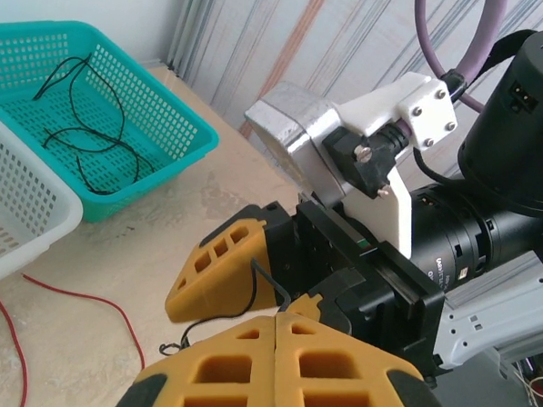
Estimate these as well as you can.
* **the spot at pixel (66, 336) distance from viewpoint:** 41cm.
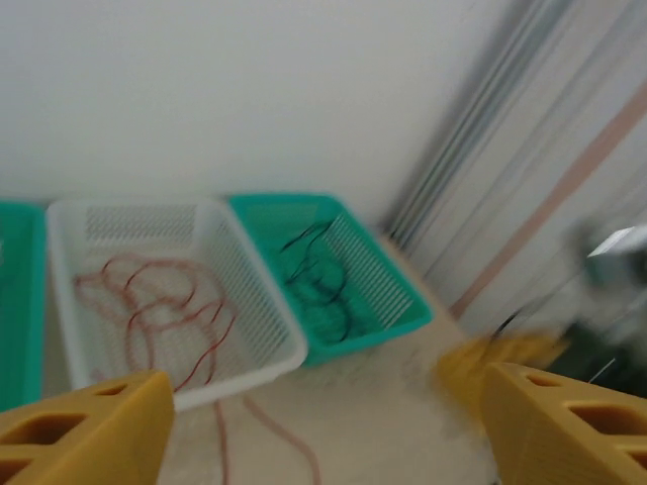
* **the spot at pixel (446, 230) distance from viewpoint:** 95cm.
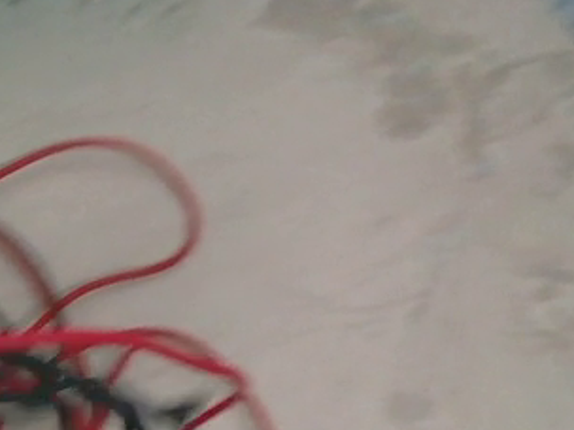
* **the spot at pixel (325, 161) distance from viewpoint:** 37cm.
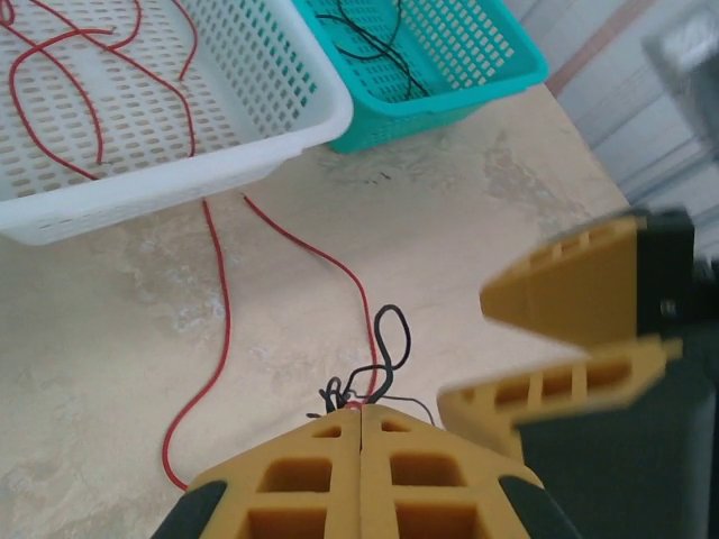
* **the spot at pixel (355, 391) distance from viewpoint:** 34cm.
